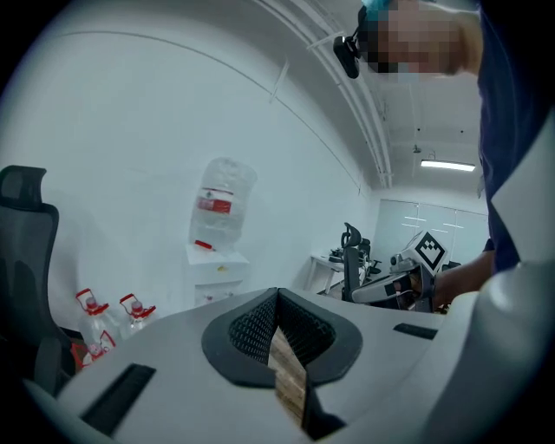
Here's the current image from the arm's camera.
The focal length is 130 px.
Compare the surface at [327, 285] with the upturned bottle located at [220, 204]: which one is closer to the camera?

Going with the upturned bottle located at [220, 204].

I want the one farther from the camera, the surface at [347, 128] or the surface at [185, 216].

Looks like the surface at [347, 128].

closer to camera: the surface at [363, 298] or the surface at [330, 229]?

Going with the surface at [363, 298].

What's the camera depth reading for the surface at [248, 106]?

I'd estimate 774mm.

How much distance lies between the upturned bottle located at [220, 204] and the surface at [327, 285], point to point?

approx 2227mm

